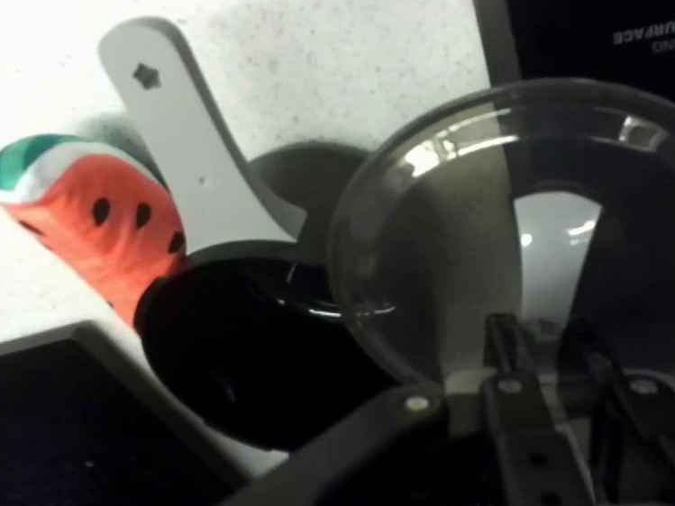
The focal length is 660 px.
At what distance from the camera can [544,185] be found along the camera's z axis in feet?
0.522

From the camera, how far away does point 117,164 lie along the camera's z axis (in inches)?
10.42

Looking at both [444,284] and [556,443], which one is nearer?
[556,443]

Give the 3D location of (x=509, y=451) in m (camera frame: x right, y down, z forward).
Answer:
(0.026, 0.030, 0.095)

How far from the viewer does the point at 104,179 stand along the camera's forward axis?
255mm

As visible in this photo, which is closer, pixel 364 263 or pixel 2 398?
pixel 364 263

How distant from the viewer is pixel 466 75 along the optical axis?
9.55 inches

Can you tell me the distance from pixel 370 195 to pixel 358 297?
0.031m

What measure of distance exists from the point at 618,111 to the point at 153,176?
20.3 cm

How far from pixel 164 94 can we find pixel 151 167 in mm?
117

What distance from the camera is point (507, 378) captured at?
0.406ft

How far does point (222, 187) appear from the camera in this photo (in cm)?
20.6

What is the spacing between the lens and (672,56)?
214mm

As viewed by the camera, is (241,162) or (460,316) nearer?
(460,316)

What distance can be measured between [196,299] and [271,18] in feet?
0.347

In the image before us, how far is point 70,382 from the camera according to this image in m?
0.399

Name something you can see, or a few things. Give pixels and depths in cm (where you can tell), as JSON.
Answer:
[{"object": "pot", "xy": [239, 344], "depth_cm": 27.9}, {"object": "clear glass lid", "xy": [645, 246]}, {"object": "toy", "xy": [95, 219], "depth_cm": 25.6}]

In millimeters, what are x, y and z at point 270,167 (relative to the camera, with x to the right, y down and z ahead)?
(-25, -34, 264)
